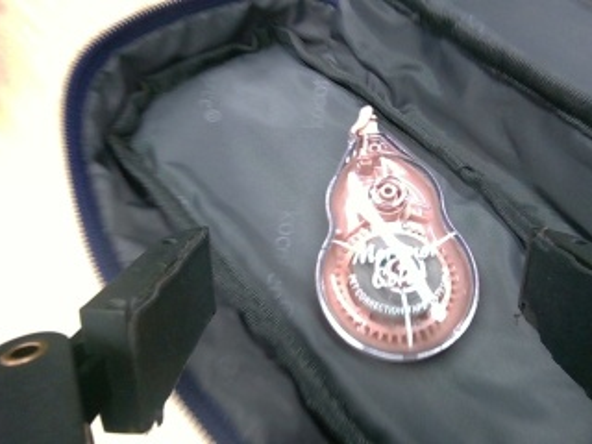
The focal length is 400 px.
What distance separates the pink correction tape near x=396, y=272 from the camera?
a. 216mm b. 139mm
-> b
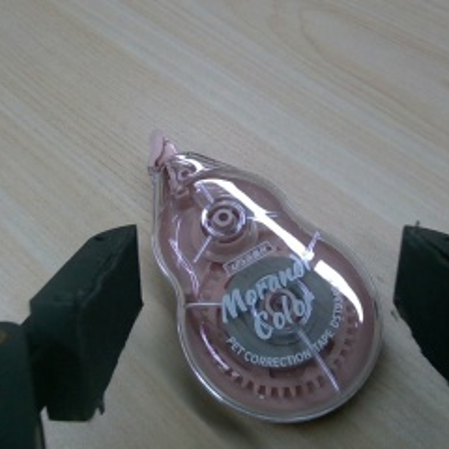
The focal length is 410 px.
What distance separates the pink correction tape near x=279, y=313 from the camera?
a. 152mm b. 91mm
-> b
